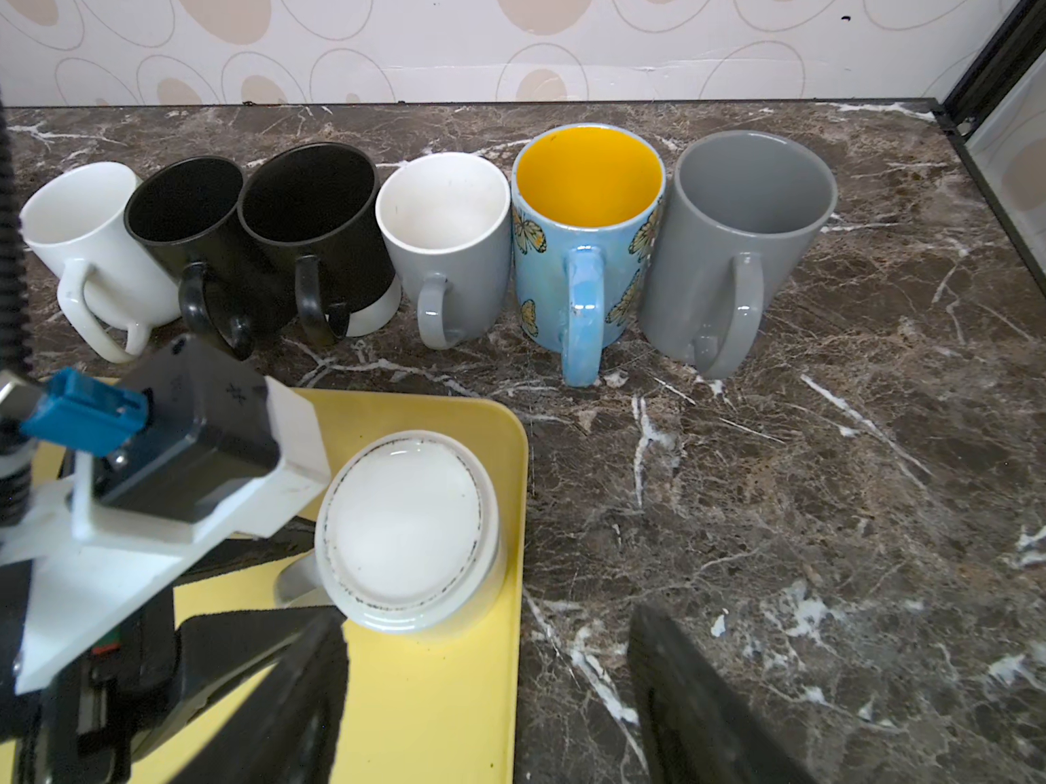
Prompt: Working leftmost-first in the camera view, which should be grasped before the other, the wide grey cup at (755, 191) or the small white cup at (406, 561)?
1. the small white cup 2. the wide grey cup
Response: 1

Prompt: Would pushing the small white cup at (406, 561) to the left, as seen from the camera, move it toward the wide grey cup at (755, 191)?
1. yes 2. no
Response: 2

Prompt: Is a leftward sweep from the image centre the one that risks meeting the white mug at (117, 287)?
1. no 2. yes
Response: 2

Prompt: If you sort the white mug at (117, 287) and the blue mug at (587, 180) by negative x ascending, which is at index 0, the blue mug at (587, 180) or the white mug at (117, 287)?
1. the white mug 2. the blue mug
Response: 2

